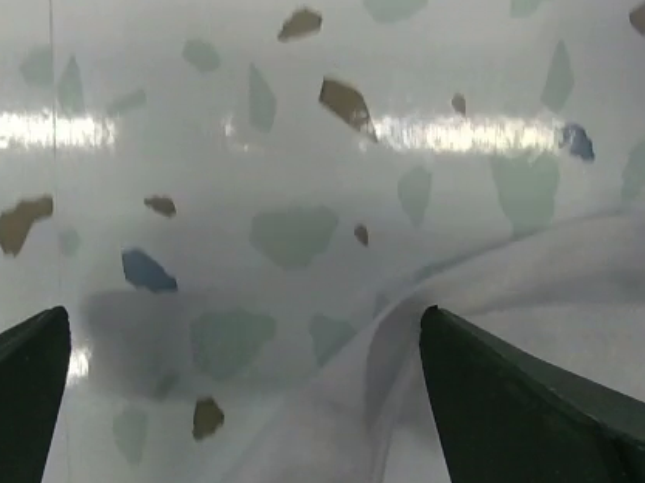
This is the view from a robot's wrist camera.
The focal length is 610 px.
- hand lined up w/ the cloth @ <619, 299> to within 39 millimeters?
- Nope
- depth of the cloth @ <619, 299>
(Unit: millimeters)
- 150 millimeters.
